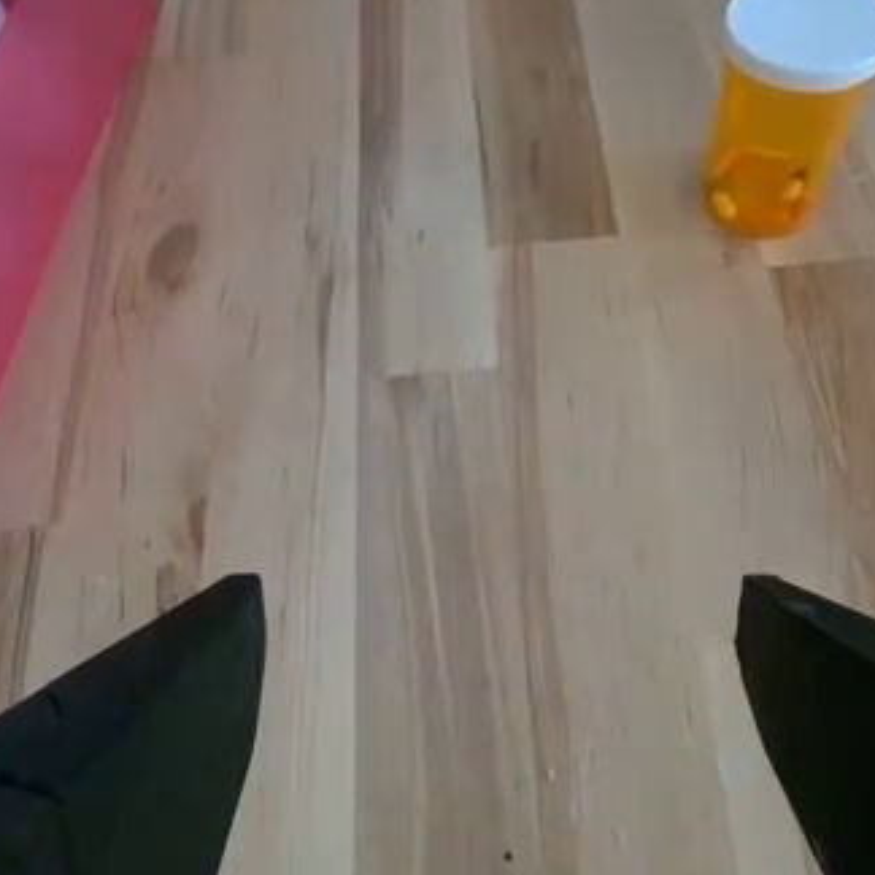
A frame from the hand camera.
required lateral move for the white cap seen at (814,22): Right.
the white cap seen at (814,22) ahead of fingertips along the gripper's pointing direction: 17 centimeters.
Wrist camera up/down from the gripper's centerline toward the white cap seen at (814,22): Up.
